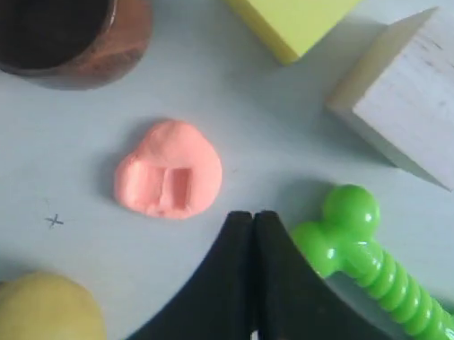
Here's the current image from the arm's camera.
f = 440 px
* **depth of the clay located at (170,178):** 24.8 cm
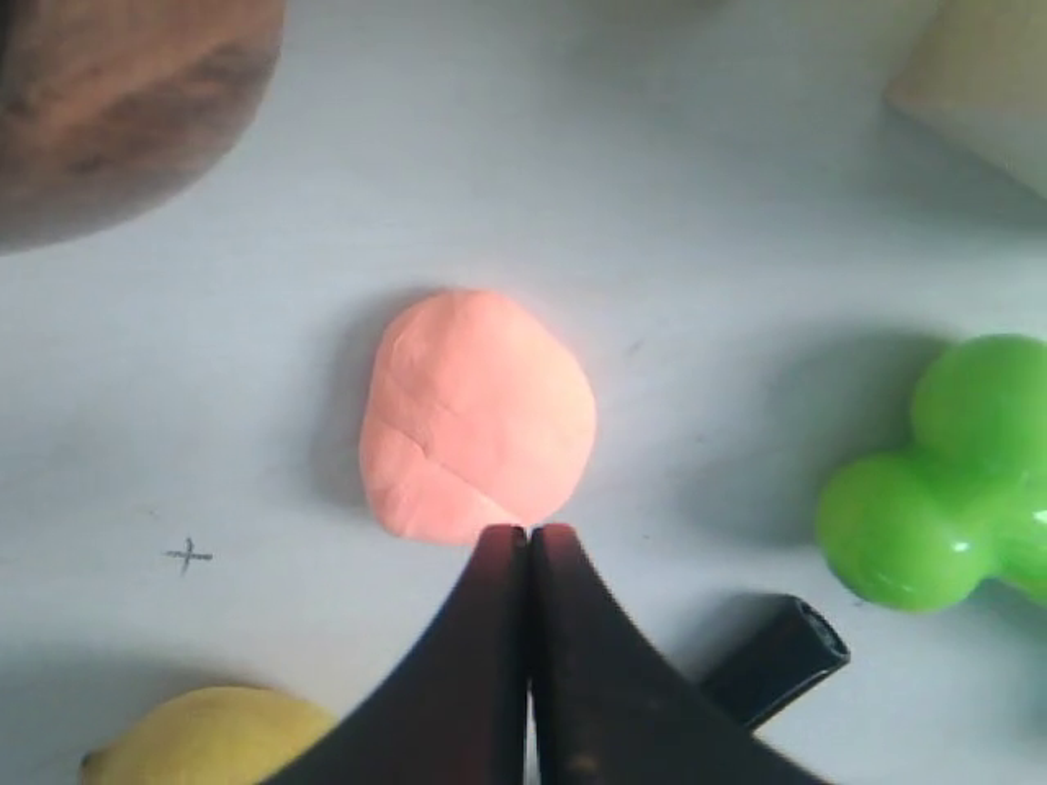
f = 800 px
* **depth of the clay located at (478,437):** 15.8 cm
